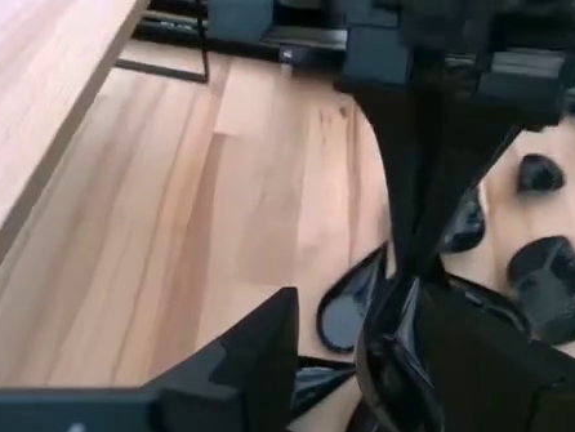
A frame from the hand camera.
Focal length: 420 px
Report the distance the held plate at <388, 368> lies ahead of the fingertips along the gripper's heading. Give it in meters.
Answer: 0.021 m
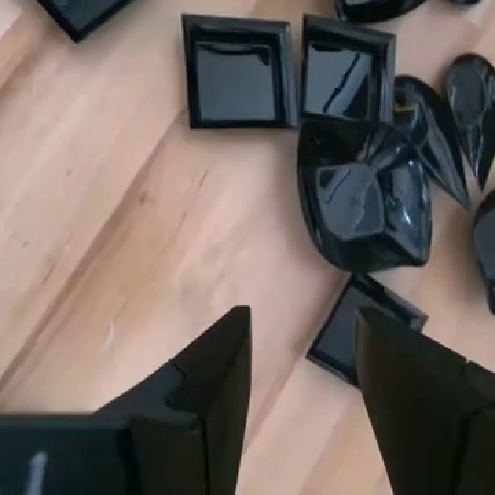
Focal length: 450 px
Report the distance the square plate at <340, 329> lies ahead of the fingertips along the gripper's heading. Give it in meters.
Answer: 0.143 m
